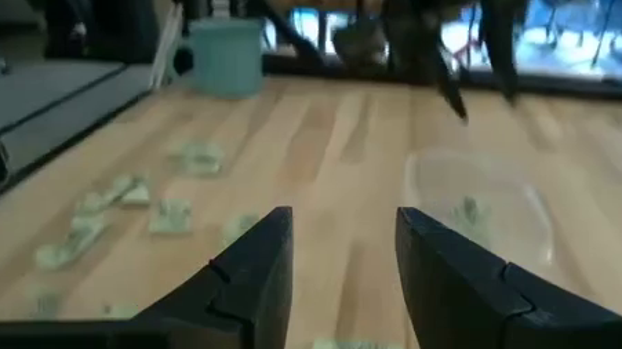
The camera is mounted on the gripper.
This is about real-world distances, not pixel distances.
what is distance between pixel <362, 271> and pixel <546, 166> 27cm
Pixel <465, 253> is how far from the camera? 8cm
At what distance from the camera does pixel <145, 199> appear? 39cm
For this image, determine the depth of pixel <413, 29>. 31cm
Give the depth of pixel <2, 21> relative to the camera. 327cm
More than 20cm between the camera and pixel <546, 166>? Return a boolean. True
